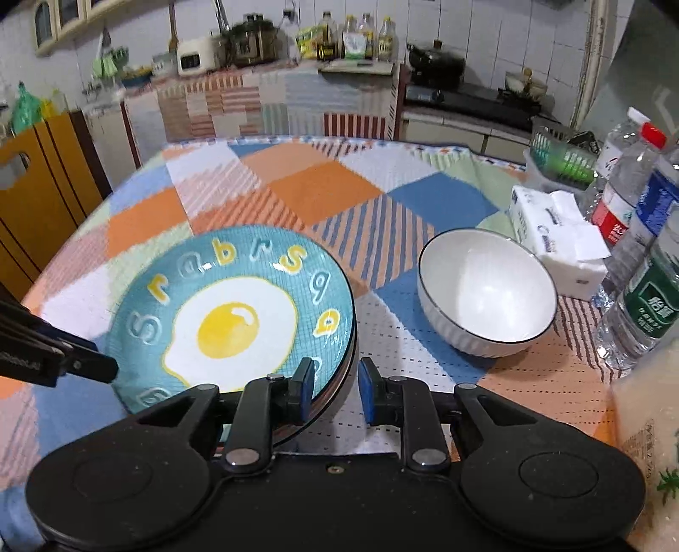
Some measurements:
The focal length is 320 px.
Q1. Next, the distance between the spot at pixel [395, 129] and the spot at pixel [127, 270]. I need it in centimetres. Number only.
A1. 113.1

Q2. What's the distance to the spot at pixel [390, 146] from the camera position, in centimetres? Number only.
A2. 51.1

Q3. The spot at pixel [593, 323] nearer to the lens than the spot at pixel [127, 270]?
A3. yes

